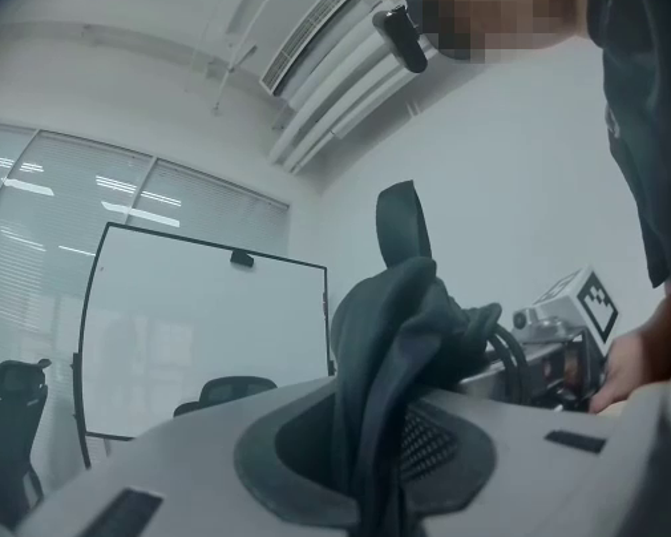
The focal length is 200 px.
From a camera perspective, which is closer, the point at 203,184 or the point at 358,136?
the point at 203,184

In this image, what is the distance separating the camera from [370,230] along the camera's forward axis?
132.3 centimetres

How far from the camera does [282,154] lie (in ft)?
5.71

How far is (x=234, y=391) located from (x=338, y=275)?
1.00m

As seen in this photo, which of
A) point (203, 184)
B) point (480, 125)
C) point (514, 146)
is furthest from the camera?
point (203, 184)

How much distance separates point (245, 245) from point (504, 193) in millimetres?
1596

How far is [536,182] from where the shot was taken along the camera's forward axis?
0.59m

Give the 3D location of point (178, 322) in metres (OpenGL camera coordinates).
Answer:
(-0.699, -0.227, -0.769)

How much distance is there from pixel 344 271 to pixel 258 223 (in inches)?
30.00

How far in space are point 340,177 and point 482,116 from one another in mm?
1200

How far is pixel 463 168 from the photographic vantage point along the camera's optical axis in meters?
0.89

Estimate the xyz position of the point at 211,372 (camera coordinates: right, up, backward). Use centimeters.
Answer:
(-56.7, -45.8, -78.0)

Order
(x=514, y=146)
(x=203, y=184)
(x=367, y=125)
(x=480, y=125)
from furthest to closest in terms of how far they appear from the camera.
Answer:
(x=367, y=125) → (x=203, y=184) → (x=480, y=125) → (x=514, y=146)

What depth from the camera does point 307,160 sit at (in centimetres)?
167.3

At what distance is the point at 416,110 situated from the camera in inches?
47.34

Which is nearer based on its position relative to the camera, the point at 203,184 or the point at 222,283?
the point at 222,283

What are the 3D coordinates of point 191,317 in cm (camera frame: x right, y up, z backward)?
(-65.2, -21.0, -80.8)

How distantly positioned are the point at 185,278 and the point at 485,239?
4.540 feet

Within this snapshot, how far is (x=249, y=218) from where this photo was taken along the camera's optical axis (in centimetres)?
147.4

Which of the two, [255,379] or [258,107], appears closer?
[255,379]

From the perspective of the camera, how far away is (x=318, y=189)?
75.67 inches

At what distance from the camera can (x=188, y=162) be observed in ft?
4.01

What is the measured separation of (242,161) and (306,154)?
537 millimetres
